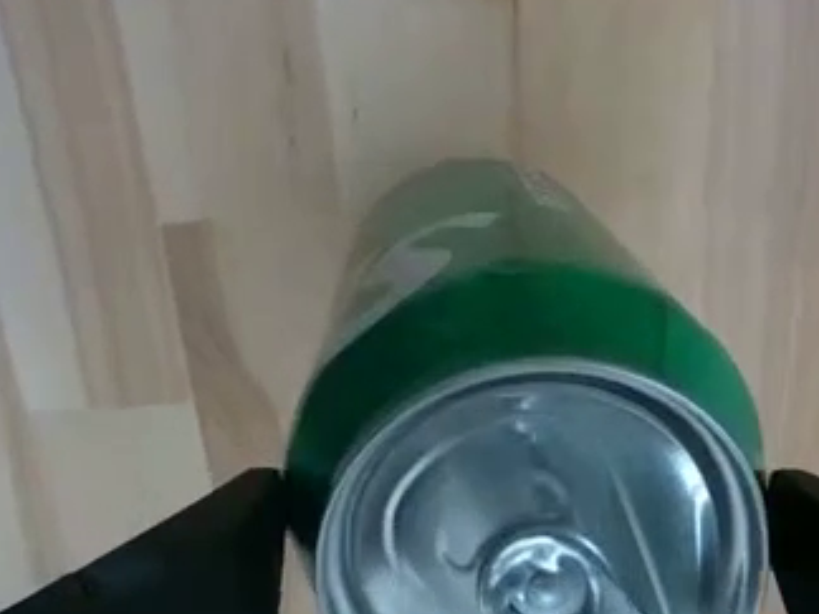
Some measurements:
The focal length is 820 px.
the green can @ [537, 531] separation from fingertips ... 19 mm.
